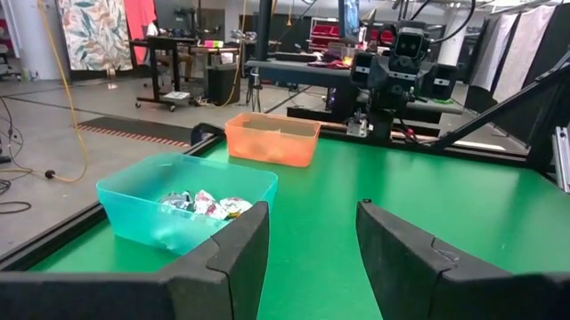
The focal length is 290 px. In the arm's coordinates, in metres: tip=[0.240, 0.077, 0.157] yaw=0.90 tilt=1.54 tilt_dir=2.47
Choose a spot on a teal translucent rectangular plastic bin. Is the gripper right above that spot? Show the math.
Teal translucent rectangular plastic bin: pixel (169, 228)
Spot straight below the gripper: below the picture
Offset right in the picture ≈ -0.125 m
Offset up in the picture ≈ 0.160 m
Picture right, in the arm's axes = (cos(yaw), sin(yaw)) = (cos(0.90), sin(0.90)) = (0.622, 0.783)
Picture up, in the arm's axes = (-sin(yaw), cos(yaw)) = (-0.783, 0.622)
Move = offset right × picture right + offset up × picture up = -0.125 × (0.622, 0.783) + 0.160 × (-0.783, 0.622) = (-0.203, 0.002) m
New position = tip + move = (0.240, 0.077) + (-0.203, 0.002) = (0.037, 0.079) m
Distance to move = √((-0.203)² + 0.002²) = 0.203 m
Lined up (within 0.02 m)? 0.203 ≥ 0.02, so no
